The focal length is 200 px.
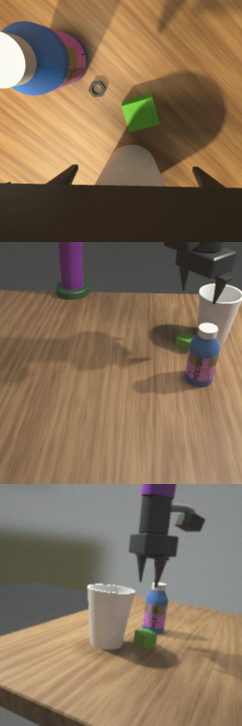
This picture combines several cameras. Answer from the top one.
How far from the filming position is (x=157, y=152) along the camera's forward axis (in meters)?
0.24

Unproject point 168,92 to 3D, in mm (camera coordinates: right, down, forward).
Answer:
(53, -32, 218)

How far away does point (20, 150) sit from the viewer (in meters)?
0.25

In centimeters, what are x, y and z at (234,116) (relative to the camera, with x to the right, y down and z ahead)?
(13.0, -0.5, 22.0)

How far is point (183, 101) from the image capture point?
22.0 cm

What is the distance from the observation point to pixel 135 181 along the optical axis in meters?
0.15

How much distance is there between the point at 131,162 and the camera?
0.18 m

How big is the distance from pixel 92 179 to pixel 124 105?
115 millimetres

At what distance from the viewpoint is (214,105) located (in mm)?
218

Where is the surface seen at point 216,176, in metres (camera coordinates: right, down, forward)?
(0.120, 0.069, 0.244)

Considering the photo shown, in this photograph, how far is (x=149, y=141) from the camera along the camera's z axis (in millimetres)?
237

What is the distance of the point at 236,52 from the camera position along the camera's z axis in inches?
7.89

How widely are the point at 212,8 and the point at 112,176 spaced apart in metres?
0.18

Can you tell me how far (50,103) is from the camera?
23.2 cm
